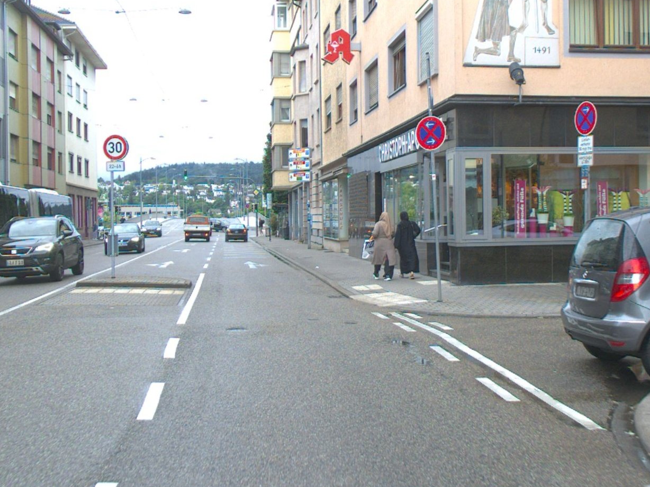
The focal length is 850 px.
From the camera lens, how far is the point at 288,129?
200 feet

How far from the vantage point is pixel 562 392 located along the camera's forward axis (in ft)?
24.7

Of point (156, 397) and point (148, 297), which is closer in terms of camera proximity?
point (156, 397)

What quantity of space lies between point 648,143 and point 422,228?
5.40m

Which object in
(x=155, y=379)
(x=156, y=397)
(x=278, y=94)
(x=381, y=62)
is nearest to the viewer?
(x=156, y=397)

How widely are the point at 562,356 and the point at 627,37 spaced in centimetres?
1168

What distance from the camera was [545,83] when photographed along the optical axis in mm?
18082

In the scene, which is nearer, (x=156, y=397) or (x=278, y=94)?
(x=156, y=397)

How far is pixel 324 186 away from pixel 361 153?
11.4m

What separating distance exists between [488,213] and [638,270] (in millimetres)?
10331

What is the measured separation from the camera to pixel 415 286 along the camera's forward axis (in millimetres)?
17536

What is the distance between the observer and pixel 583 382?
789 cm

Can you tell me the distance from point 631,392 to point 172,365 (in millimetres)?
4535

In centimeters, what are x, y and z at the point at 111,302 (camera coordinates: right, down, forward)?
(-385, 101, 1562)

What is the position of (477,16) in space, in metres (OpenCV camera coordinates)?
(3.23, -4.58, 17.85)

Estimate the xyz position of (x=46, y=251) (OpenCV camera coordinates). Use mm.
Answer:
(-6855, 187, 21282)

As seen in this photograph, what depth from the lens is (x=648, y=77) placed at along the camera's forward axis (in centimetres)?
1834

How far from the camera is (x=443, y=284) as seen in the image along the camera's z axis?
17.9 m

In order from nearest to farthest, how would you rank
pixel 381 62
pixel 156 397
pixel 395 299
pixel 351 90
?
pixel 156 397, pixel 395 299, pixel 381 62, pixel 351 90

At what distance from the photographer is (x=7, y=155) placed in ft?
158

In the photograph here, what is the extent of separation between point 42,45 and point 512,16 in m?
45.4

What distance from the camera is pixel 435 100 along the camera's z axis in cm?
1947

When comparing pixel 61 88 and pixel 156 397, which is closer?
pixel 156 397
